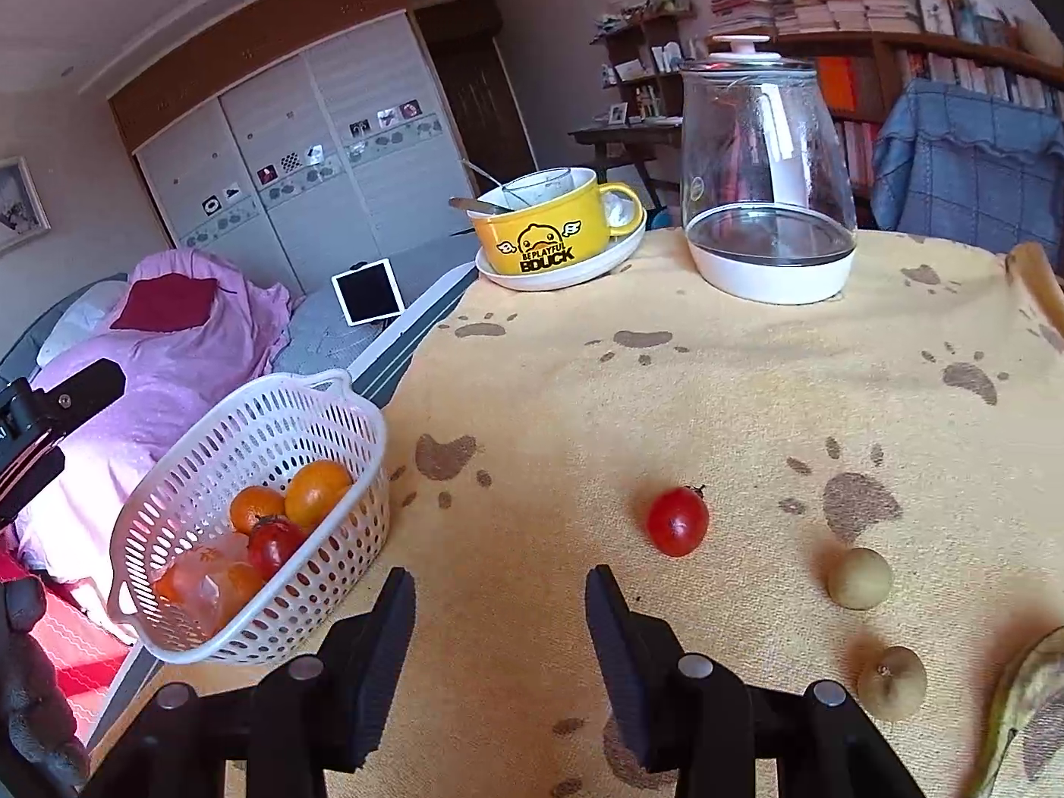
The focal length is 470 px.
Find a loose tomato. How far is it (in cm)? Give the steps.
Location: (676, 522)
Edges: (671, 556), (683, 486)
Apparent size = √((683 − 671)² + (556 − 486)²) = 71 px
True size ≈ 2.9 cm
Distance = focal length × true size ÷ apparent size = 470 × 2.9 ÷ 71 = 19.2 cm
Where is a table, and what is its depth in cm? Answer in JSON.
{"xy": [731, 382], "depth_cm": 24.6}
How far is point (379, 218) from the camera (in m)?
3.123
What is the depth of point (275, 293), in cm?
200.1
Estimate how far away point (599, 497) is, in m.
0.228
